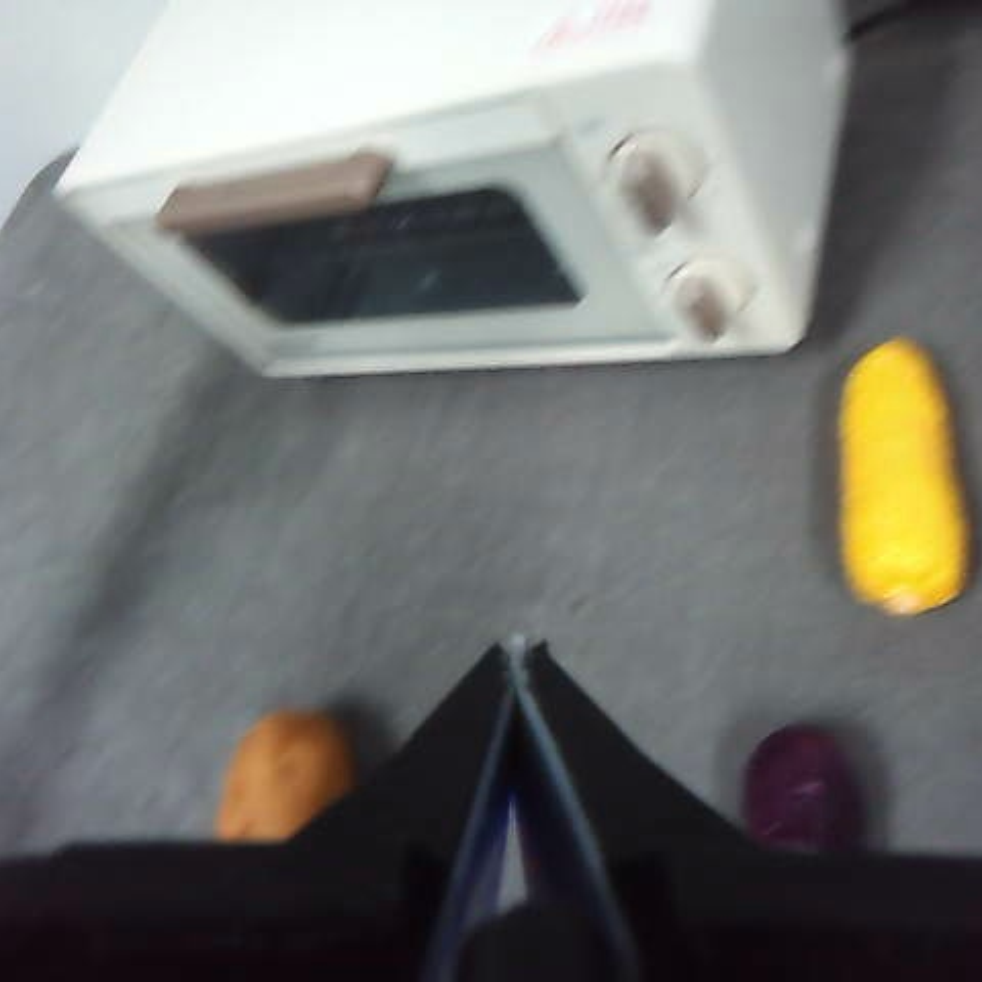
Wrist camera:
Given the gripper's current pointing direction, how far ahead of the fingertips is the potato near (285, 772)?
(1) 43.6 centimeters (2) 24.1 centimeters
2
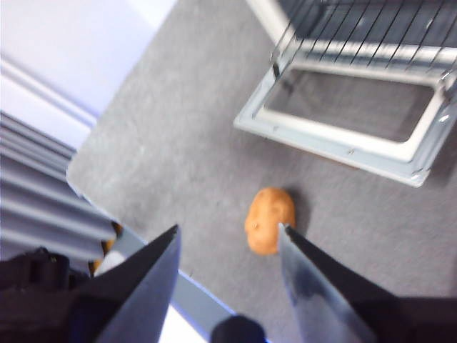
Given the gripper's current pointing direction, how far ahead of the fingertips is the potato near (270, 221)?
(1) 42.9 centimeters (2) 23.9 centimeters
2
